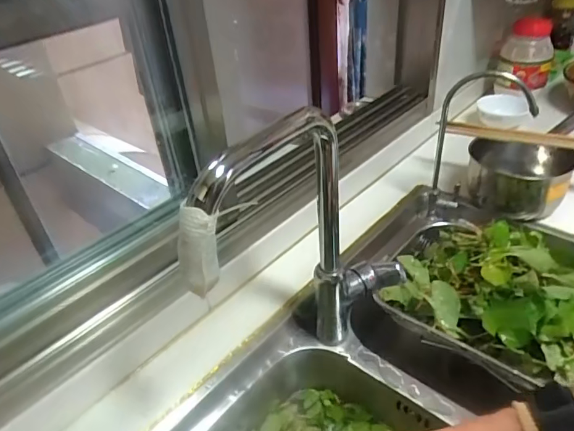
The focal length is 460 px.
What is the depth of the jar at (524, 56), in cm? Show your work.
Endpoints: (533, 16), (519, 95)
Physical span ≈ 18.4 cm
Apparent span = √((533 - 519)² + (95 - 16)²) = 80 px
Depth = focal length · physical span / apparent span = 460 · 18.4 / 80 = 105.8 cm
